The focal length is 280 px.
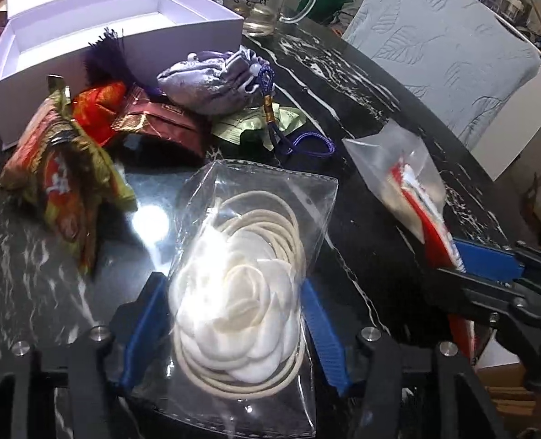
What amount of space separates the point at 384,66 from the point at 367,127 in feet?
1.393

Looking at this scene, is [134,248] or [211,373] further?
[134,248]

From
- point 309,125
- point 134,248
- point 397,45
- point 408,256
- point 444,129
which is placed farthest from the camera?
point 397,45

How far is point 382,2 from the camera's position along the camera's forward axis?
1.572 feet

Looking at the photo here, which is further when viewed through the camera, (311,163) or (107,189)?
(311,163)

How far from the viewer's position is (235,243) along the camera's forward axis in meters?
0.117

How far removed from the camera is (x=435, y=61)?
45.8 centimetres

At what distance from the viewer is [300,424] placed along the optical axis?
10.7 cm

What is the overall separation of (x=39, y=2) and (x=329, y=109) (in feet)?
1.268

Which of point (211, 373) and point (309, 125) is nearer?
point (211, 373)

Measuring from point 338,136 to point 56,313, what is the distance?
0.231m

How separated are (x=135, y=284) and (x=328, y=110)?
8.35 inches

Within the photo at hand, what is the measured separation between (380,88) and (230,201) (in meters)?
0.276

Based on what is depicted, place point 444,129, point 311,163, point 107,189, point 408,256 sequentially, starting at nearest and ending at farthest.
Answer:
1. point 107,189
2. point 408,256
3. point 311,163
4. point 444,129

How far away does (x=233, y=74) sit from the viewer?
0.483 ft

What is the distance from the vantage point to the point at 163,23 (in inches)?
11.21

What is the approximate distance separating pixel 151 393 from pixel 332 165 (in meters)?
0.182

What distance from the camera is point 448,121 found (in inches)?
18.71

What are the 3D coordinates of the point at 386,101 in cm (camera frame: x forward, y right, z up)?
(28.5, 13.8, 13.2)

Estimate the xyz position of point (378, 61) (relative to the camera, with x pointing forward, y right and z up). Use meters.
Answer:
(0.536, 0.260, 0.353)

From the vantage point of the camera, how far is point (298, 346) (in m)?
0.103

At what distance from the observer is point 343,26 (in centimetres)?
165.1

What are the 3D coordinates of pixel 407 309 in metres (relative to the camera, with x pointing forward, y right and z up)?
(0.153, 0.086, -0.055)
